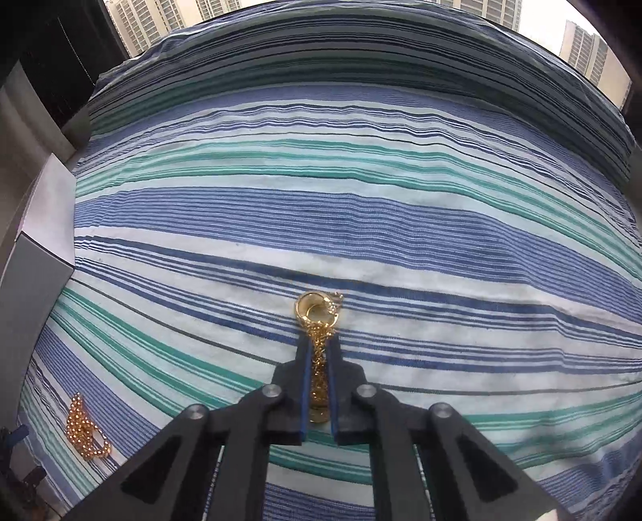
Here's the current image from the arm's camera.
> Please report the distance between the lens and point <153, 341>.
14.5cm
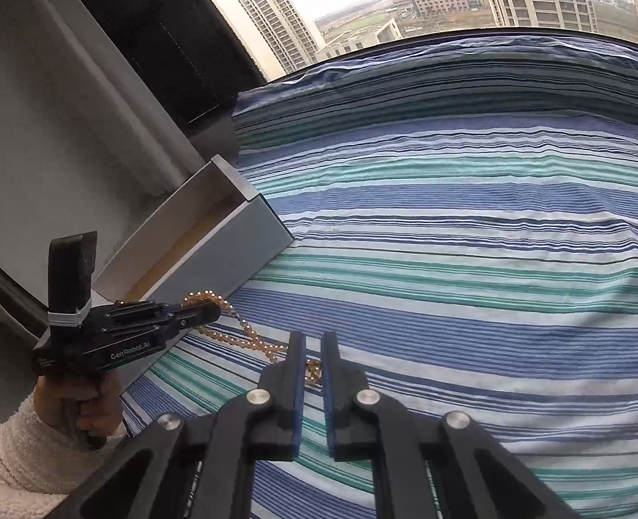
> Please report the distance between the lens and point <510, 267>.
26.2cm
